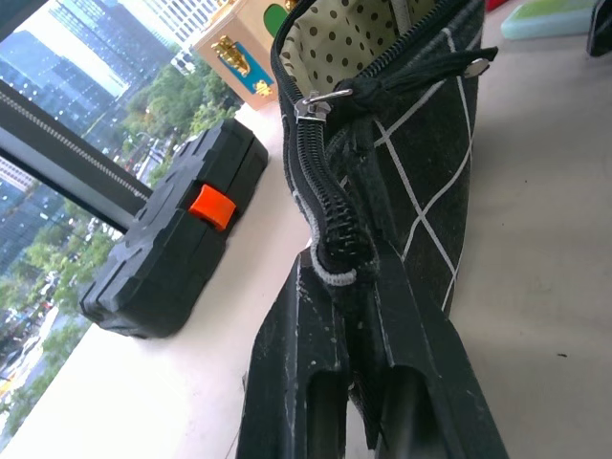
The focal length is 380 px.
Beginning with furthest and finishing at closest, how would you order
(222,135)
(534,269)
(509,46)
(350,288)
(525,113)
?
1. (222,135)
2. (509,46)
3. (525,113)
4. (534,269)
5. (350,288)

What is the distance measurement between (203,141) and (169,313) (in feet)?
0.578

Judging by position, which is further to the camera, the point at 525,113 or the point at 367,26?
the point at 525,113

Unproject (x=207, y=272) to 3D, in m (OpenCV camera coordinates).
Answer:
(-0.082, 0.032, 0.314)

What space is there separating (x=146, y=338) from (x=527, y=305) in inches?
11.76

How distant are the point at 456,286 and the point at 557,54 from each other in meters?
0.153

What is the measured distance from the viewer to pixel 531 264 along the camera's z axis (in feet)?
0.483

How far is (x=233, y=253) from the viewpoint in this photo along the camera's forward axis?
0.319m

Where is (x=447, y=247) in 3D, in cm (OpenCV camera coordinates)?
(5.4, 0.5, 14.5)

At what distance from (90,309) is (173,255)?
0.083 meters

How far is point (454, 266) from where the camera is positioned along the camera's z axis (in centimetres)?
15.3

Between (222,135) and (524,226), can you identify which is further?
(222,135)

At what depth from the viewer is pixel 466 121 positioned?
0.474 ft

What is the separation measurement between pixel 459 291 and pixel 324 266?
0.371 ft

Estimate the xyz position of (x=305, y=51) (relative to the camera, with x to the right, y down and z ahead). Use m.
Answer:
(-0.001, -0.071, 0.147)

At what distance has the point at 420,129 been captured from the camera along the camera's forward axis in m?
0.122

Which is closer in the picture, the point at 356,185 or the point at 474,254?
the point at 356,185

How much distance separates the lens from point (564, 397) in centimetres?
11.5

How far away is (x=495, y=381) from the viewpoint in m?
0.130

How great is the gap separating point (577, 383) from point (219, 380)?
180 mm

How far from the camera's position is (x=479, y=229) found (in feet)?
0.561

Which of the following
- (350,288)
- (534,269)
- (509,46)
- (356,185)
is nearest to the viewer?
(350,288)

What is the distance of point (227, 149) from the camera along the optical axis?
1.171 ft
